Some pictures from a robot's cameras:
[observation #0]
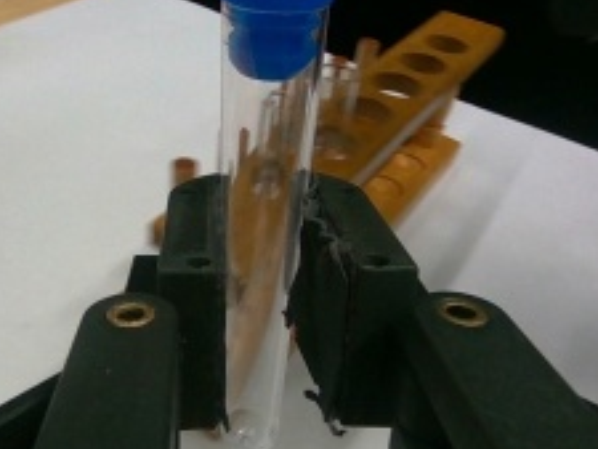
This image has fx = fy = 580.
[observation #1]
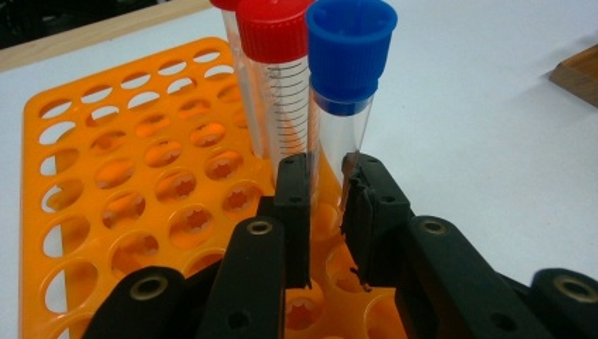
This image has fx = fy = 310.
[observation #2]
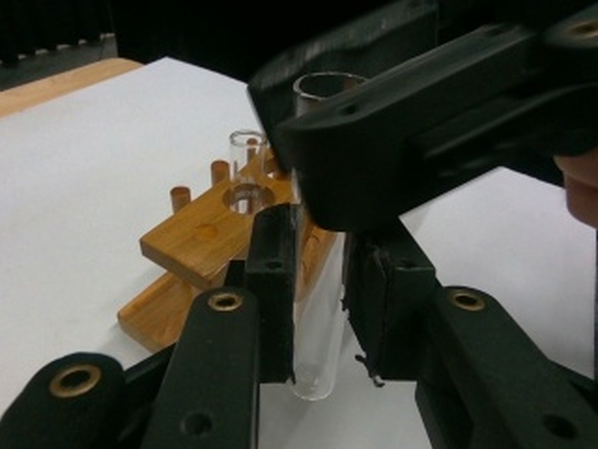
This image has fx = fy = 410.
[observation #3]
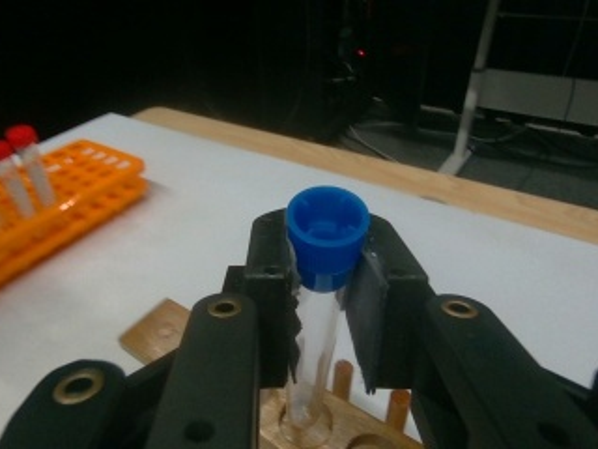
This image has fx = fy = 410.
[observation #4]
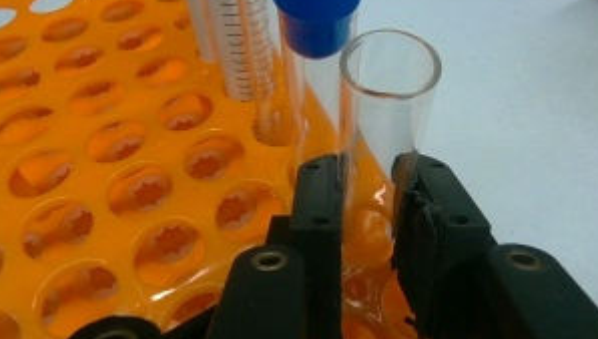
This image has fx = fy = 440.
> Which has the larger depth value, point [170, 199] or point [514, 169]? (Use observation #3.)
point [514, 169]
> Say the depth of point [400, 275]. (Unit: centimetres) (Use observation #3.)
7.4 centimetres
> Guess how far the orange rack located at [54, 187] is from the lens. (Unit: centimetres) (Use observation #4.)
13.4 centimetres
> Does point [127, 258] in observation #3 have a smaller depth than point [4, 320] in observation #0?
no
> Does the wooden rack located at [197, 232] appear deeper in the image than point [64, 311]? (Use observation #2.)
no
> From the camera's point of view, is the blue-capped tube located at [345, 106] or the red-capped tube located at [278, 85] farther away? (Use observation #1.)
the red-capped tube
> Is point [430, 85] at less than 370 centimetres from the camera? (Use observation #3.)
yes
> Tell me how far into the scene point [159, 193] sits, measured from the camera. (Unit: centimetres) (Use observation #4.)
12.8 centimetres
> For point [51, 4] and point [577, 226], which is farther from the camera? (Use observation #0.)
point [51, 4]
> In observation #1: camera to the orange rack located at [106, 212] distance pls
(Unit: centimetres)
12.8 centimetres
